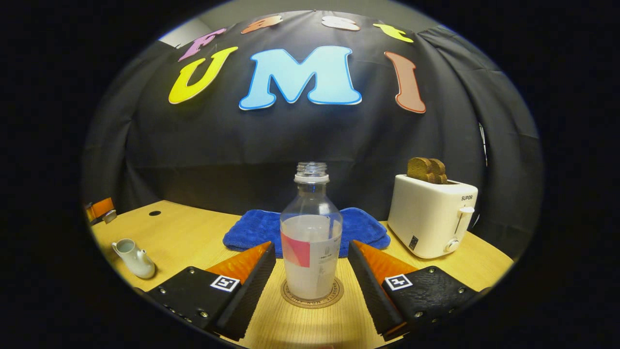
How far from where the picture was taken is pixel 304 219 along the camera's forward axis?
4.82 inches

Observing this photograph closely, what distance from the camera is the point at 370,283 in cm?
7.5

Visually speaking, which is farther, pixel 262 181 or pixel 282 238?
pixel 262 181

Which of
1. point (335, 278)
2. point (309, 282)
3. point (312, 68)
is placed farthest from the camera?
point (312, 68)

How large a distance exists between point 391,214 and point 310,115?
0.375 metres

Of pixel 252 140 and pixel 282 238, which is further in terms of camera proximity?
pixel 252 140

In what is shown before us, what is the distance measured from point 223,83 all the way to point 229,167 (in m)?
0.340

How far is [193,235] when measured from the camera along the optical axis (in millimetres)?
280

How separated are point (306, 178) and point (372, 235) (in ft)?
0.770

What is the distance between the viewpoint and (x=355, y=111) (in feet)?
1.265

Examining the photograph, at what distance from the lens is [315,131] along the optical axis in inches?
15.51

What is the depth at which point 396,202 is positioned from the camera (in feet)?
1.112

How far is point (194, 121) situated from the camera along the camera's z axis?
1.241 ft

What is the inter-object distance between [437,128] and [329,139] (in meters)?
0.422

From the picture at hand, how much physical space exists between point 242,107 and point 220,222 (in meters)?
0.394

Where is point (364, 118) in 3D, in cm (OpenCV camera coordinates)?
(15.0, -19.8, 38.9)

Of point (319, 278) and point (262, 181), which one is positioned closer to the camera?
point (319, 278)

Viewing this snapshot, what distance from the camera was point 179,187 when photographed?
0.438 m

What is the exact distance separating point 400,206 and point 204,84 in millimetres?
741

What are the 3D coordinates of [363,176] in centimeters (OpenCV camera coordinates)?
(14.7, -0.9, 41.7)

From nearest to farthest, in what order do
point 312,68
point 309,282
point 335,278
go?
1. point 309,282
2. point 335,278
3. point 312,68

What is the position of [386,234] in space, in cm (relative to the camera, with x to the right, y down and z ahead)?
(15.8, 13.4, 27.8)

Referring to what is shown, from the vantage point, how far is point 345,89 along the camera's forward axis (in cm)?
37.6
